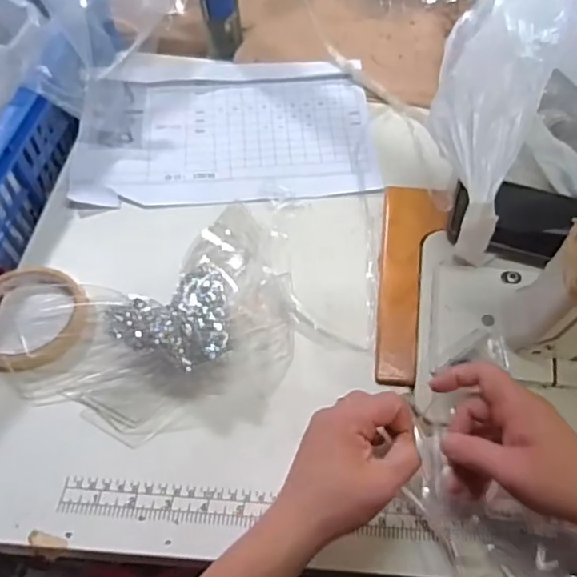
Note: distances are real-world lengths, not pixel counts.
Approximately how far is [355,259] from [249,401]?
0.16 metres

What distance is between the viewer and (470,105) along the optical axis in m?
0.46

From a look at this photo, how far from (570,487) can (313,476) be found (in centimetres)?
15.9

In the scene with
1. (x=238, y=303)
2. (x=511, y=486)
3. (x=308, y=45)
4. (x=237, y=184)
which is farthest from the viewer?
(x=308, y=45)

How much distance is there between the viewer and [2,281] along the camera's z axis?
0.55 meters

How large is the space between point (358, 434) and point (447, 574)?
0.13 meters

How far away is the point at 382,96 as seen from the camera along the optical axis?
2.186ft

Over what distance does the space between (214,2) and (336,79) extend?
0.486ft

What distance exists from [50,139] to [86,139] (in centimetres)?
3.8

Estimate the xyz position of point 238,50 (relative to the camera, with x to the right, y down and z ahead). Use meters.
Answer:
(-0.049, -0.265, 0.713)

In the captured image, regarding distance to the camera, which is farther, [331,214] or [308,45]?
[308,45]

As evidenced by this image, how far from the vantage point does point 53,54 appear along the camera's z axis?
2.021 ft

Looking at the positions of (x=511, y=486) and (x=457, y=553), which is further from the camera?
(x=457, y=553)

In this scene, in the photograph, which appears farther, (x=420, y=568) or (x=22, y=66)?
(x=22, y=66)

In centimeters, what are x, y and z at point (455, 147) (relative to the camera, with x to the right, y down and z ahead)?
(13.4, -10.9, 46.5)

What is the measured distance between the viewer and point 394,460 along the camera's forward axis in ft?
1.20

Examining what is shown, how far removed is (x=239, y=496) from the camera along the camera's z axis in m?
0.44

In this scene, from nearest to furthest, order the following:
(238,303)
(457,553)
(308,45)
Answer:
(457,553), (238,303), (308,45)

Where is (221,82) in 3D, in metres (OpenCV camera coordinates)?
(-0.066, -0.221, 0.689)

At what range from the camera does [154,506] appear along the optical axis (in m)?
0.44

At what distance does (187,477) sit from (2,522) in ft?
0.41

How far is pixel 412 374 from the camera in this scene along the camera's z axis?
18.84 inches

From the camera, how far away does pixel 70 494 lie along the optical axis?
0.45 metres
